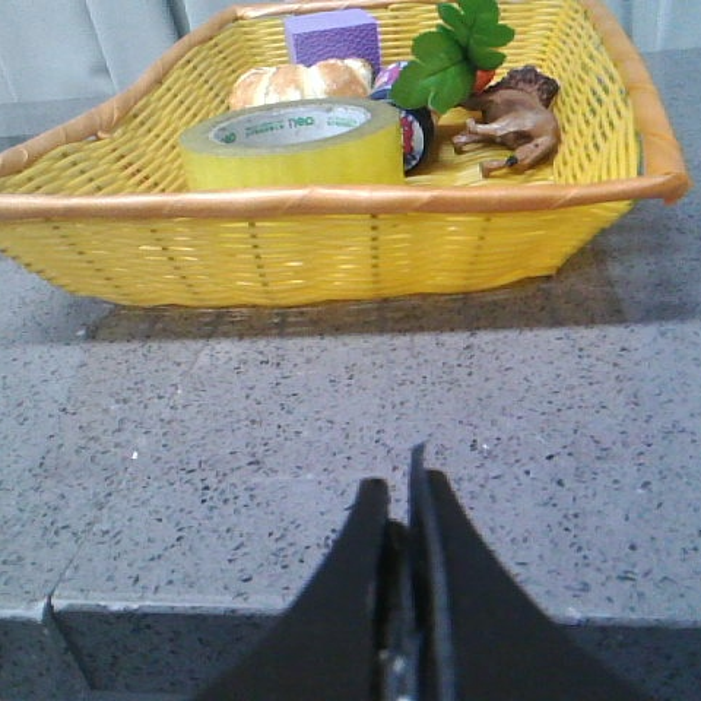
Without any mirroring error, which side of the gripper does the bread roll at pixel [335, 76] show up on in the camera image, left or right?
left
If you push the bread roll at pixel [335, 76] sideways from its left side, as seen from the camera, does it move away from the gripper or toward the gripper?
toward the gripper
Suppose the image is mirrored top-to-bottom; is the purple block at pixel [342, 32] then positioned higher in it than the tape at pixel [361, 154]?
no
